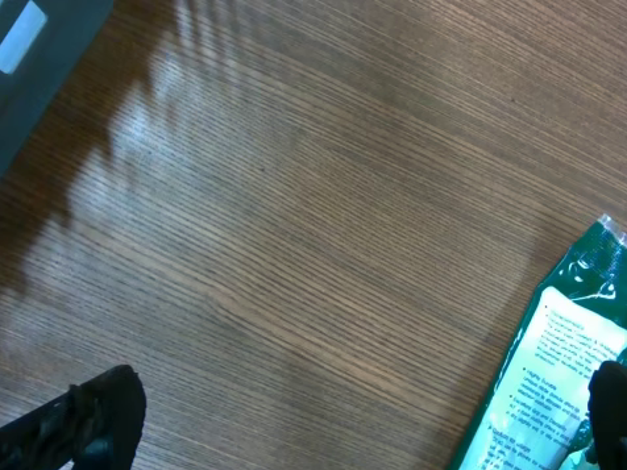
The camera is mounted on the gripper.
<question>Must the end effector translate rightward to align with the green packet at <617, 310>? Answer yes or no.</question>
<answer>Yes.</answer>
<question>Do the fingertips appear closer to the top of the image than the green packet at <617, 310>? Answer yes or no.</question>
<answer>No.</answer>
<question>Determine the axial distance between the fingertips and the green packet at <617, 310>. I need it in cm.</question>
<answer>11.8 centimetres.</answer>
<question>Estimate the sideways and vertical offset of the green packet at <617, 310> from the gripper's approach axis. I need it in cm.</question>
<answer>13.4 centimetres to the right and 6.3 centimetres down.</answer>
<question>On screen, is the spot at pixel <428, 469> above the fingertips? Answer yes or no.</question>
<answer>No.</answer>
